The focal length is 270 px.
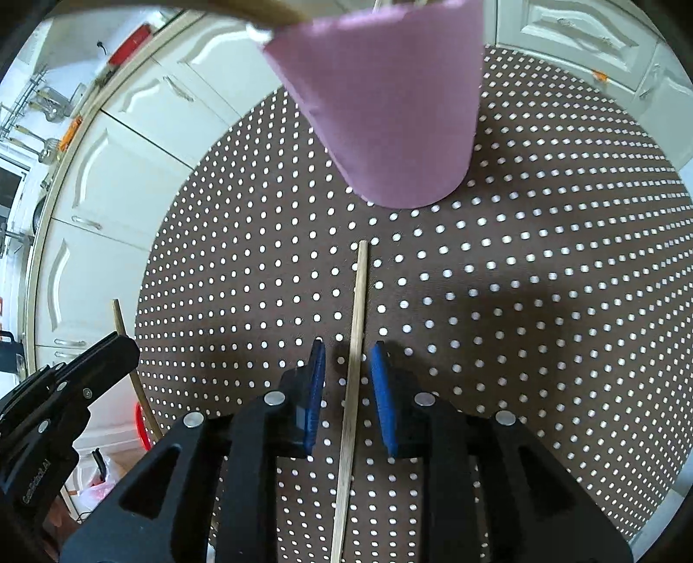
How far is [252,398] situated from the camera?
0.153 m

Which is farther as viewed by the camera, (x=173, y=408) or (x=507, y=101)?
(x=173, y=408)

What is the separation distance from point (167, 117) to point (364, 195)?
950 mm

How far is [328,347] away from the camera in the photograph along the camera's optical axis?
5.65 inches

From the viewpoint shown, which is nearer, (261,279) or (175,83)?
(261,279)

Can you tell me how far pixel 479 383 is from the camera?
0.383 ft

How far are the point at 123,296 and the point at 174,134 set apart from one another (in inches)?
25.76

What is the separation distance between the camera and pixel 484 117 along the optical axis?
13.6 centimetres

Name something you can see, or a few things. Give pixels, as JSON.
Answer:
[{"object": "pink cup", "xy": [390, 108]}]

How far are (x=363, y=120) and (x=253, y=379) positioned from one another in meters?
0.153

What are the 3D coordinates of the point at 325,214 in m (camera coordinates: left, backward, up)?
(0.012, -0.158, 0.041)

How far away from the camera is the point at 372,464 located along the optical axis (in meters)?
0.125

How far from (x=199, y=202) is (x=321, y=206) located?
121 millimetres

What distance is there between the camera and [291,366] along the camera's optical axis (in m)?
0.148

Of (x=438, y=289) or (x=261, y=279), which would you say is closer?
(x=438, y=289)

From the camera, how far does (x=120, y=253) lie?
746mm

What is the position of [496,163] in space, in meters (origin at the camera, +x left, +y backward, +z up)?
(-0.090, -0.130, 0.071)

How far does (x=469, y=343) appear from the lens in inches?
4.79
